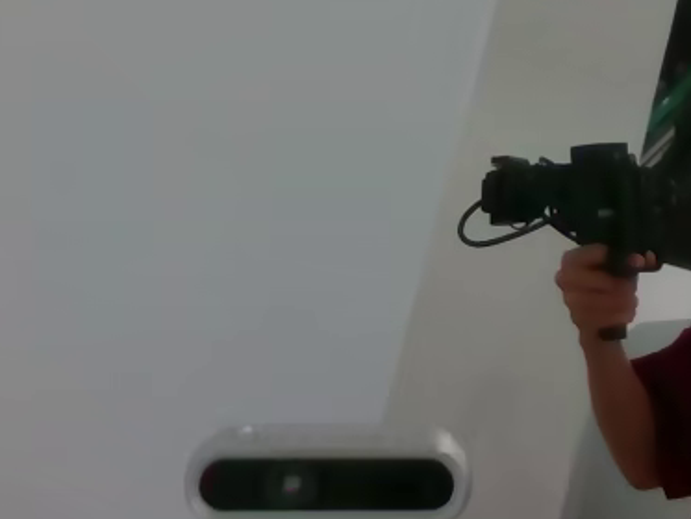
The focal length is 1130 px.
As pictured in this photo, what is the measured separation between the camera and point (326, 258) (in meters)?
0.88

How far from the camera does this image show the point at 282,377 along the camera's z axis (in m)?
0.85

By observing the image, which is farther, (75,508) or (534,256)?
(534,256)

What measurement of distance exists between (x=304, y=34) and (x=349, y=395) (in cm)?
29.2

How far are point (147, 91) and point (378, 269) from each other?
0.23 metres

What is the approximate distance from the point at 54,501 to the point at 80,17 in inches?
14.53

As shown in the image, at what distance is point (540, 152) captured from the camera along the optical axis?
6.596 ft

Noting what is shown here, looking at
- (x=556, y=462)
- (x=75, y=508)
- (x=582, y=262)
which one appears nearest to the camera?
(x=75, y=508)

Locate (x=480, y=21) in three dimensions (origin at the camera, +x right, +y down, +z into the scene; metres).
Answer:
(0.112, -0.198, 0.927)

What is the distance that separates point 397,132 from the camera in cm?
90.1

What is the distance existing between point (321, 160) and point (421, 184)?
8.2 cm

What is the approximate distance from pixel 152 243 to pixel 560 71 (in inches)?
52.57

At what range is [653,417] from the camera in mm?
1188

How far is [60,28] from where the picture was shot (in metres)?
0.89

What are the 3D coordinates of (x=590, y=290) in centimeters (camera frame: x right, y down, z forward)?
(22.3, 2.8, 102.8)

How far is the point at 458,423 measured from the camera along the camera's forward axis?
1.91 m

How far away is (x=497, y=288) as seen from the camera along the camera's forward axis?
196.3 cm

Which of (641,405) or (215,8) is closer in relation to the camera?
(215,8)

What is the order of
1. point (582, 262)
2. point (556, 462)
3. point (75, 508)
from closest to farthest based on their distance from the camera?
1. point (75, 508)
2. point (582, 262)
3. point (556, 462)

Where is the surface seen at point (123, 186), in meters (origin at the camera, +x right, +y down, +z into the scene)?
(-0.170, -0.056, 0.871)

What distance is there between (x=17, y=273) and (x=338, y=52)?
301 mm

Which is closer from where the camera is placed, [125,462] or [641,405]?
[125,462]

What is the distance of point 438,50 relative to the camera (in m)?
0.92
